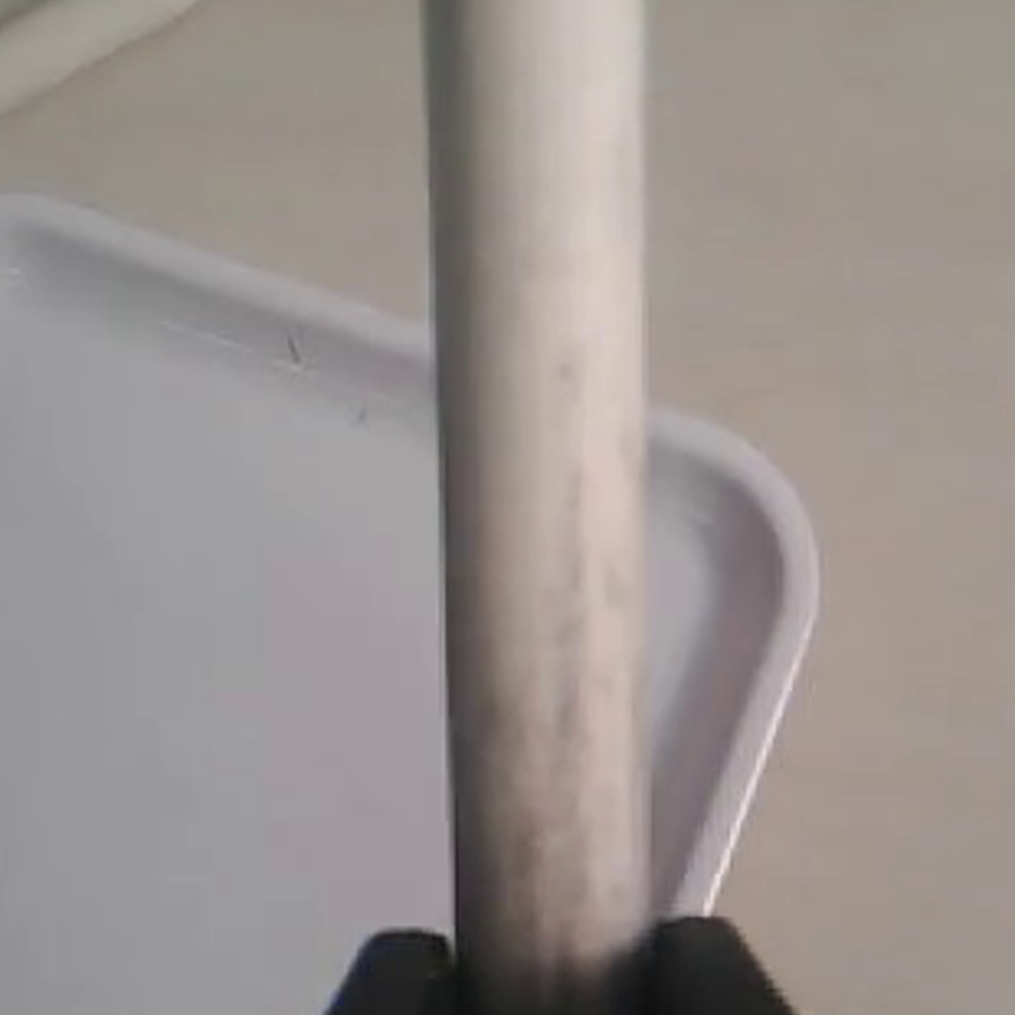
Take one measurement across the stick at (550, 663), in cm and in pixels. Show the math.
Real size ≈ 1.2 cm
Opposite edges: (448, 665), (638, 663)
Apparent size = √((638 - 448)² + (665 - 663)²) = 190 px
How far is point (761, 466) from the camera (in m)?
0.301
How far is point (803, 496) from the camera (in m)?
0.302
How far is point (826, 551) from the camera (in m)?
0.298
